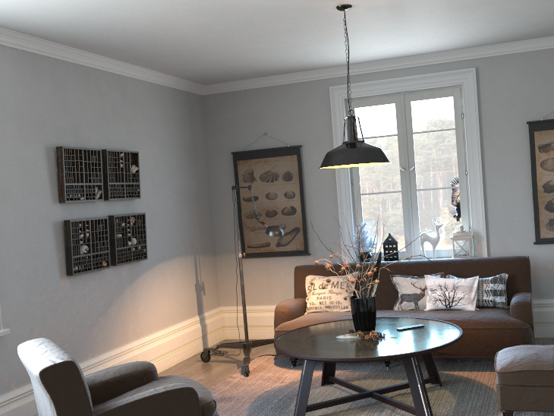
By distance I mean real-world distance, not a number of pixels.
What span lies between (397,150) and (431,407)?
2924 millimetres

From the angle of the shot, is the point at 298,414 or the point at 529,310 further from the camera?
the point at 529,310

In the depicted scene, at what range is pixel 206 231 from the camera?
7203 millimetres

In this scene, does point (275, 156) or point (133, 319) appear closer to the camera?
point (133, 319)

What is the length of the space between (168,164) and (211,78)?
1.02m

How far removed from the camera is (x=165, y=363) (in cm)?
618

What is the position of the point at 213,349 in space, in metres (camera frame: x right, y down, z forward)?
(-0.59, 1.31, 6.23)

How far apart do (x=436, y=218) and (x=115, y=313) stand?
10.0ft

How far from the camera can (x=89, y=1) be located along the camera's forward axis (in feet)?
13.6

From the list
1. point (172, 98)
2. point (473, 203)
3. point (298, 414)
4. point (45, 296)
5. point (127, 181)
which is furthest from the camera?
point (172, 98)

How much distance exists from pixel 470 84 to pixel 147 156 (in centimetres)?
308

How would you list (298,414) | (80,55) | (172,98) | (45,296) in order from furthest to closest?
(172,98) > (80,55) > (45,296) > (298,414)

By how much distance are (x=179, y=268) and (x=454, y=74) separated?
324cm

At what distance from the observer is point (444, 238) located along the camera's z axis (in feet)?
21.3

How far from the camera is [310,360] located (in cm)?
437

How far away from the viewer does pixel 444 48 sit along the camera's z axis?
616 cm

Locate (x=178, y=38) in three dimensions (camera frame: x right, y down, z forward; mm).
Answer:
(-736, -1274, 5153)

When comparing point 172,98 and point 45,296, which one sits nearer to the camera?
point 45,296

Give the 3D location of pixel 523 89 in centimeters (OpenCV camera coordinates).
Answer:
(227, -109, 614)

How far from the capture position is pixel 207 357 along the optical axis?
6.30 m

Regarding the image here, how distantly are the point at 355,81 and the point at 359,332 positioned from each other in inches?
119

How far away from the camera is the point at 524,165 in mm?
6162

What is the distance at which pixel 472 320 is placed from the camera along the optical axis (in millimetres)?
5157
